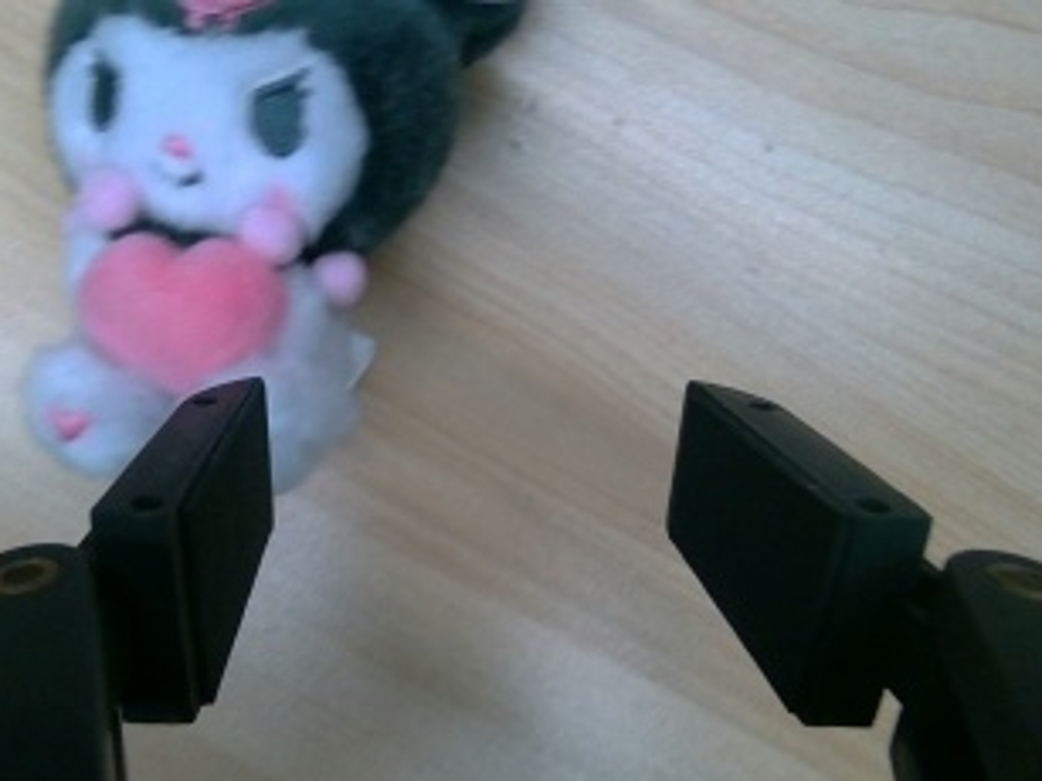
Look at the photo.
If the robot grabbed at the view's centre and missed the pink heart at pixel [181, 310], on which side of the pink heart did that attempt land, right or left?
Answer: right
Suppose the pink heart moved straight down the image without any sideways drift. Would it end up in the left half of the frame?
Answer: yes
